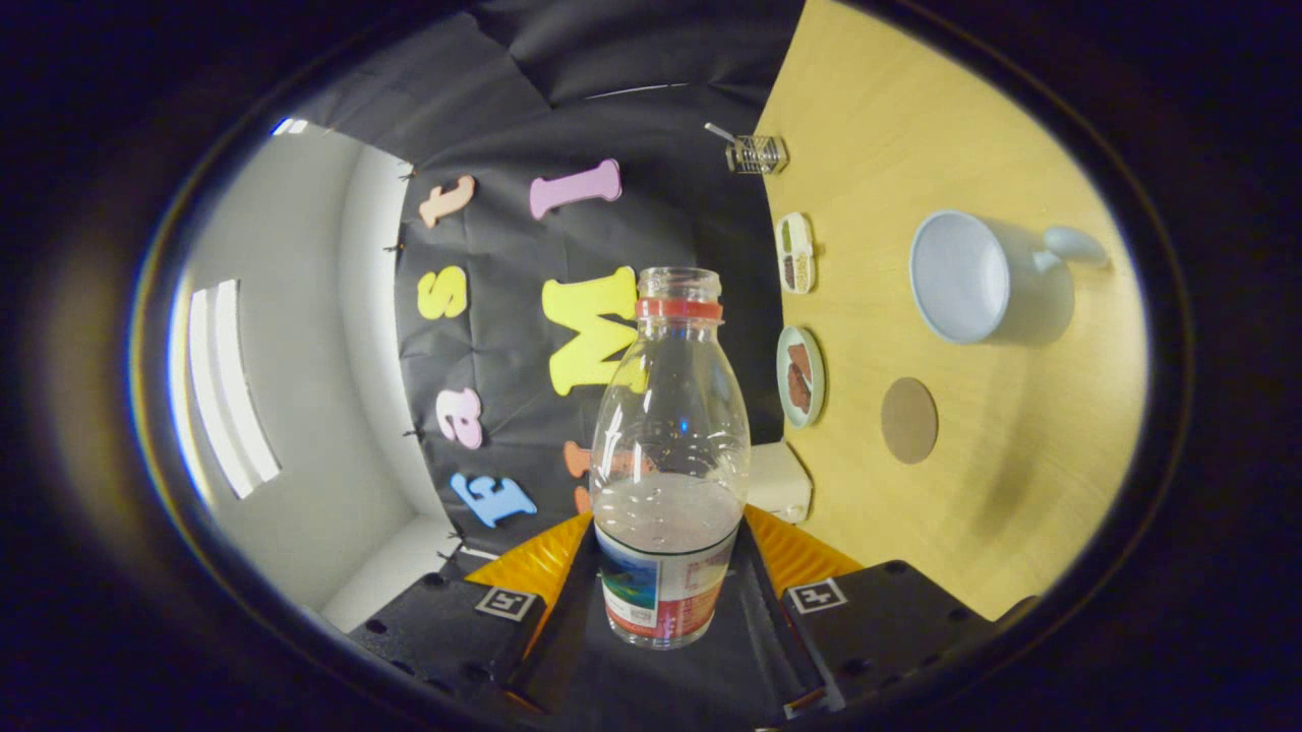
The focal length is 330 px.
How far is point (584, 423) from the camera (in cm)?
95.1
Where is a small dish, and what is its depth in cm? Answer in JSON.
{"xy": [802, 392], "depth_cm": 57.2}
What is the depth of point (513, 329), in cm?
95.4
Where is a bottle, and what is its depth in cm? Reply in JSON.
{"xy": [671, 440], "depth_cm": 10.2}
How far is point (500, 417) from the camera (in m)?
1.03
